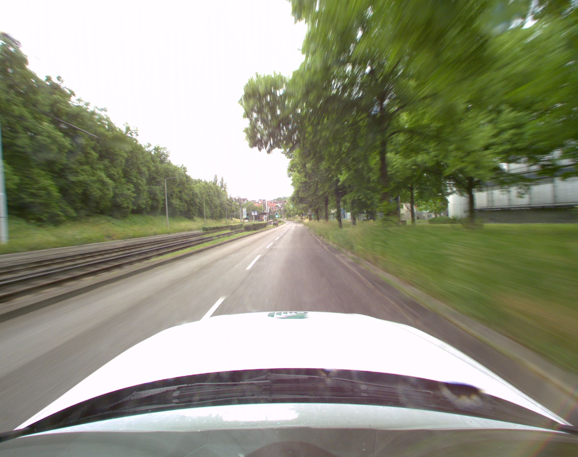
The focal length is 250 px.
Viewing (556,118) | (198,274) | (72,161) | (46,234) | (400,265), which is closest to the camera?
(556,118)

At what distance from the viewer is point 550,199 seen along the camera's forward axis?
86.6 feet

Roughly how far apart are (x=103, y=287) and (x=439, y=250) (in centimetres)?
743

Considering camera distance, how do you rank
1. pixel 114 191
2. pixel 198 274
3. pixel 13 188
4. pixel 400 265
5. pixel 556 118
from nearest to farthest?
pixel 556 118 → pixel 400 265 → pixel 198 274 → pixel 13 188 → pixel 114 191

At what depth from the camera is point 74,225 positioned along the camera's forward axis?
2887 centimetres

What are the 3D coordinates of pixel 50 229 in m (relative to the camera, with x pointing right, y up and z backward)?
(-24.47, -0.06, -24.95)

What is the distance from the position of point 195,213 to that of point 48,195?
5086cm

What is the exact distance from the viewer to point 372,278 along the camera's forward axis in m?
6.03

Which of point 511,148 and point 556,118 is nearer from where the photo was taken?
point 556,118

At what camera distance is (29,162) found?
23.4m

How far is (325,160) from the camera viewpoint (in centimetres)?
1130

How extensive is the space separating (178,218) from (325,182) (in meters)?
55.0

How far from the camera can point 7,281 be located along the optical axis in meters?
7.81

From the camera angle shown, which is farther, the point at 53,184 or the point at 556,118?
the point at 53,184

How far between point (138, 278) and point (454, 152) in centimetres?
1137

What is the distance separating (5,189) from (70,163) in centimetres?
1219

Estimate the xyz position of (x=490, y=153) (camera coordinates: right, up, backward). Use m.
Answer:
(8.14, 3.01, -10.02)

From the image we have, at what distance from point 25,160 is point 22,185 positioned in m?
2.38

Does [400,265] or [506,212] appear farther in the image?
[506,212]

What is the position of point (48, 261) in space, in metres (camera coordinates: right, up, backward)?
(-11.92, -1.59, -12.13)

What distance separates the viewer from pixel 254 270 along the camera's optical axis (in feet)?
25.6

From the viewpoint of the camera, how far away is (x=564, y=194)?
25.0 meters

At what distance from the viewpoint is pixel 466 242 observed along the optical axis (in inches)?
182
